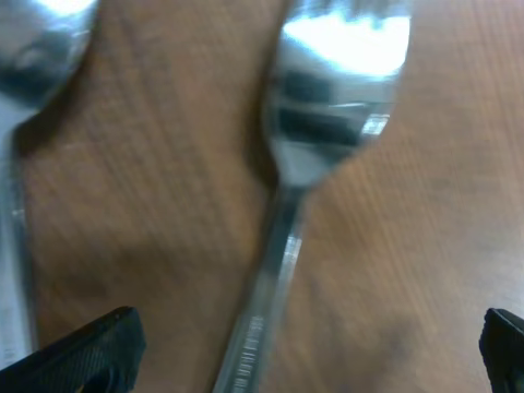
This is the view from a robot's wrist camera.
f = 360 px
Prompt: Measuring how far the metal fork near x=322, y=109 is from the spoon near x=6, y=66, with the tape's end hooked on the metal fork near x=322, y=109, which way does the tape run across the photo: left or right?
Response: left

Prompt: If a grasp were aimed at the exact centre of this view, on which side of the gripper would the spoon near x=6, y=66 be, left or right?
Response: left

